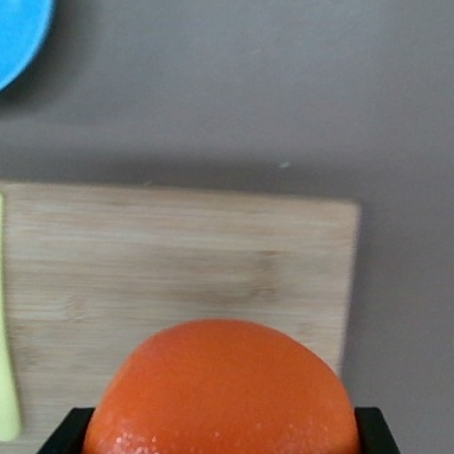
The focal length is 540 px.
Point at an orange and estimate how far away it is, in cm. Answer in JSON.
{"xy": [222, 443], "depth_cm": 12.1}
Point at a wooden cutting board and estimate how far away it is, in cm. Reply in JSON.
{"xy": [107, 265], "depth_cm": 34.6}
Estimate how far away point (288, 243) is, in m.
0.35
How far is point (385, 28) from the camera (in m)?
0.33
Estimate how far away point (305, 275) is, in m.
0.36
